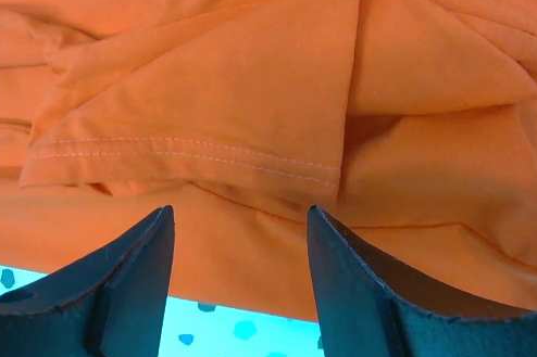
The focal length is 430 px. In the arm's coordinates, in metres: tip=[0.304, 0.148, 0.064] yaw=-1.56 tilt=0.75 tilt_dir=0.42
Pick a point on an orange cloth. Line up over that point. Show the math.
Orange cloth: pixel (240, 63)
Spot straight below the gripper: (264, 198)
Gap right in the picture ≈ -0.008 m
Gap up in the picture ≈ 0.054 m
Picture right, in the arm's axes = (cos(yaw), sin(yaw)) = (cos(-1.56), sin(-1.56)) = (0.011, -1.000)
Picture up, in the arm's axes = (-sin(yaw), cos(yaw)) = (1.000, 0.011)
Move = gap right × picture right + gap up × picture up = -0.008 × (0.011, -1.000) + 0.054 × (1.000, 0.011) = (0.054, 0.009) m
New position = tip + move = (0.304, 0.148) + (0.054, 0.009) = (0.358, 0.157) m
Length of the move = √(0.054² + 0.009²) = 0.055 m
Lined up before the move (within 0.02 m)? 0.055 ≥ 0.02, so no
